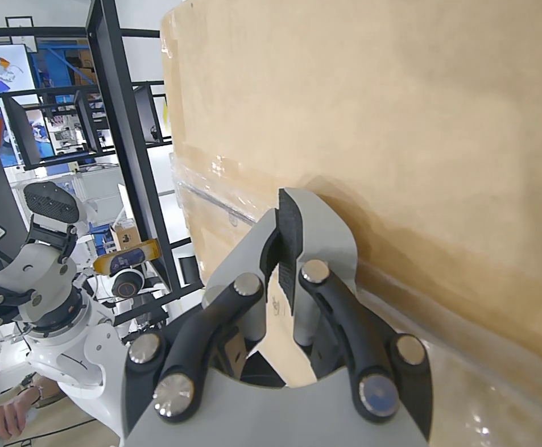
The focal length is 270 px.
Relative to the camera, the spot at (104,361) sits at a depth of 15in.
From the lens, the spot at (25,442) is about 25in away.
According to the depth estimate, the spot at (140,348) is 3in from the camera.
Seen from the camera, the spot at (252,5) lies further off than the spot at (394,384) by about 2in.
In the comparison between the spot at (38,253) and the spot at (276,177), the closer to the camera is the spot at (276,177).
